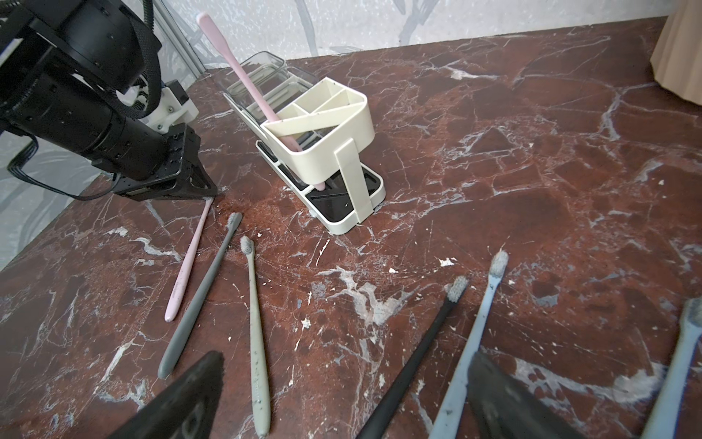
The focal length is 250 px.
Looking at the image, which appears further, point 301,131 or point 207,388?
point 301,131

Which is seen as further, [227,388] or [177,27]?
[177,27]

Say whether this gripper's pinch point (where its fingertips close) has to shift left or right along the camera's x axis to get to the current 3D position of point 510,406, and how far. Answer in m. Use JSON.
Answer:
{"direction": "right", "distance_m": 0.048}

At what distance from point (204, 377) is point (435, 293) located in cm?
18.8

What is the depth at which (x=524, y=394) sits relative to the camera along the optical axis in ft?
0.231

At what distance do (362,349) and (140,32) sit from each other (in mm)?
316

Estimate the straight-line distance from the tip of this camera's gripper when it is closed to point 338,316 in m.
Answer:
0.140

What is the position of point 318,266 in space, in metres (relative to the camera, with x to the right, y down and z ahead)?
(-0.026, 0.046, 0.266)

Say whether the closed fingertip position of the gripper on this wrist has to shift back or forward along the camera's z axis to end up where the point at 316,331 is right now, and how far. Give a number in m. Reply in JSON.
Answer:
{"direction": "forward", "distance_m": 0.135}

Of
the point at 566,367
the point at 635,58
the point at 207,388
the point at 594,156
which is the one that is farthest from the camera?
the point at 635,58

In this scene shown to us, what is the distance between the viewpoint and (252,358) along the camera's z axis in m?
0.225

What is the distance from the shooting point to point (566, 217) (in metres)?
0.224

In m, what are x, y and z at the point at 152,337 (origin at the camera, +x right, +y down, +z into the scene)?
(-0.212, 0.121, 0.275)

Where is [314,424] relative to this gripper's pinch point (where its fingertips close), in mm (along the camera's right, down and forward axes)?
(-22, 97, 97)

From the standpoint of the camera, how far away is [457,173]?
28.0 cm

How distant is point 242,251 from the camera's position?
290mm

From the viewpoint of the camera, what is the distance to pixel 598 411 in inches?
6.14

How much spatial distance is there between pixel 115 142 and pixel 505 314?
37.4cm

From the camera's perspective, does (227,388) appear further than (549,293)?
Yes

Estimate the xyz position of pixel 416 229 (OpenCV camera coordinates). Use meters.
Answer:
(0.077, 0.009, 0.258)

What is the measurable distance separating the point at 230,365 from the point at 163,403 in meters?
0.193

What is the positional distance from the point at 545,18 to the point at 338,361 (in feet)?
1.784

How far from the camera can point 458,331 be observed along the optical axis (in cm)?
19.9

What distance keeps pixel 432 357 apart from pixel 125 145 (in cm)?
33.4

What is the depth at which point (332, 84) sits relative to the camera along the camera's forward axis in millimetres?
236

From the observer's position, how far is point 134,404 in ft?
0.785

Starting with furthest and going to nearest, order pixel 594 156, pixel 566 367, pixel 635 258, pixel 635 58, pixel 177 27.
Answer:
pixel 177 27, pixel 635 58, pixel 594 156, pixel 635 258, pixel 566 367
